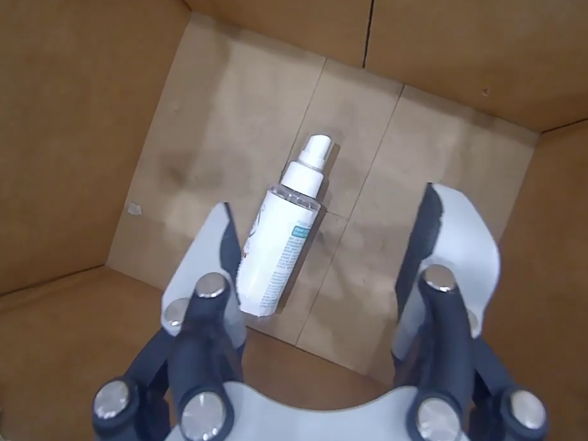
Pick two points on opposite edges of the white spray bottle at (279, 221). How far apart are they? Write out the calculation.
Real size ≈ 3.6 cm
Endpoints: (258, 212), (307, 233)
Size in the image = √((307 − 258)² + (233 − 212)²) = 53 px
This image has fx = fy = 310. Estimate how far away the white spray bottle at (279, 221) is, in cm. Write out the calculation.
Depth = focal length × real size ÷ size in the image = 310 × 3.6 ÷ 53 = 21.1 cm
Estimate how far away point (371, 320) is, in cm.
24.9
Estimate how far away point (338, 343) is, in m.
0.25
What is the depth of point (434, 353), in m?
0.07
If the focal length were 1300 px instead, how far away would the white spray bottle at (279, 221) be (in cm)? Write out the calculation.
Depth = focal length × real size ÷ size in the image = 1300 × 3.6 ÷ 53 = 88.3 cm
